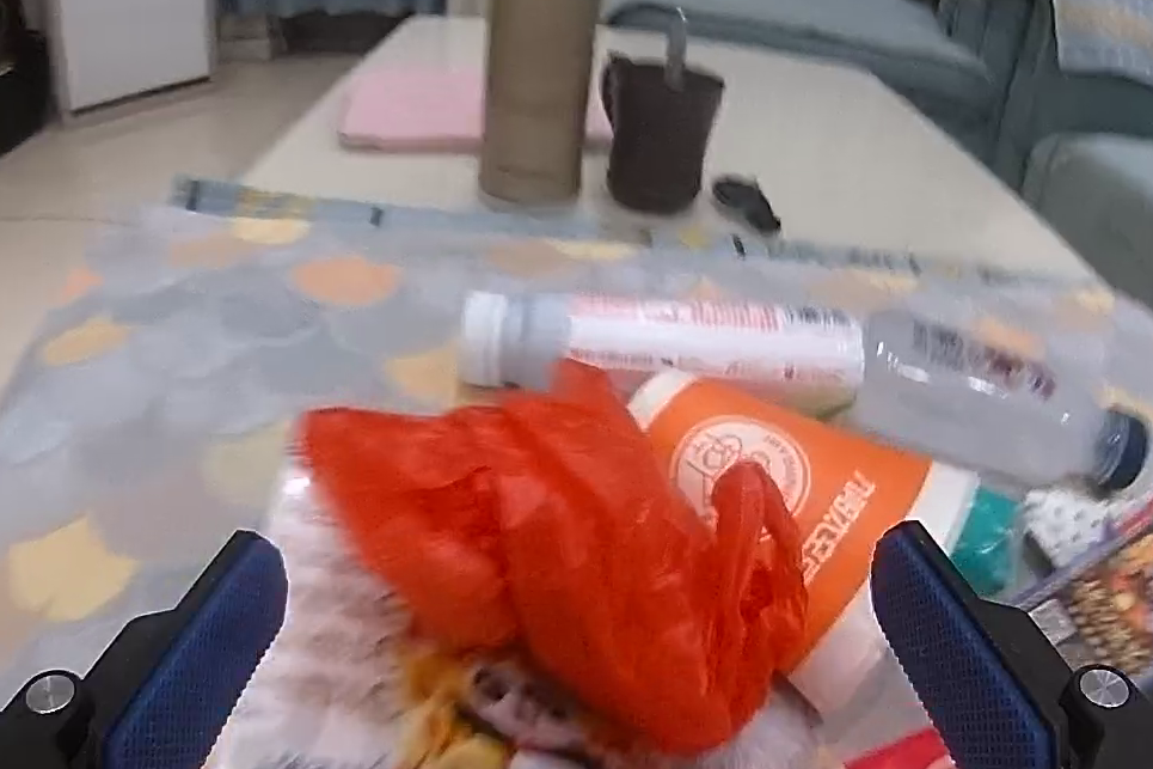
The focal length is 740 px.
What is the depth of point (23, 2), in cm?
143.5
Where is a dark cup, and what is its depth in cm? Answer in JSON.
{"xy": [663, 120], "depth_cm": 46.9}
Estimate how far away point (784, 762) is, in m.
0.19
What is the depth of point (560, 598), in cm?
16.0
